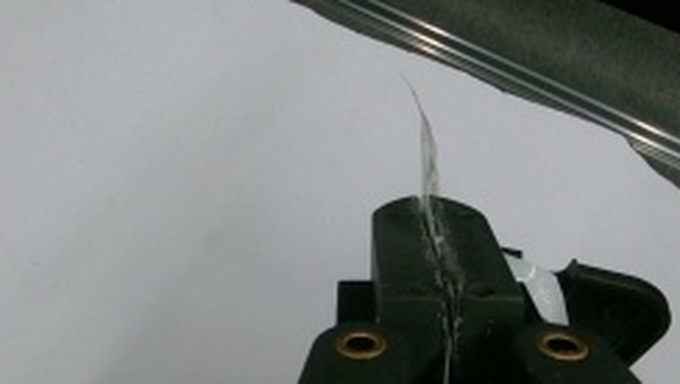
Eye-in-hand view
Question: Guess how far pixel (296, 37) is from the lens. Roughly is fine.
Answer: 40 cm.

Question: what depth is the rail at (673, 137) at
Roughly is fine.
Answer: 136 cm.

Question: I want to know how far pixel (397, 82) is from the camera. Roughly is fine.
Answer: 39 cm.

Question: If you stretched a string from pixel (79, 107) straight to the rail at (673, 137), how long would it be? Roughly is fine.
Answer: 136 cm.

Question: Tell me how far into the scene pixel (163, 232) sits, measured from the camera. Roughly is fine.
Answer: 31 cm.

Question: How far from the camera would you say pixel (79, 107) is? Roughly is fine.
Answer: 35 cm.

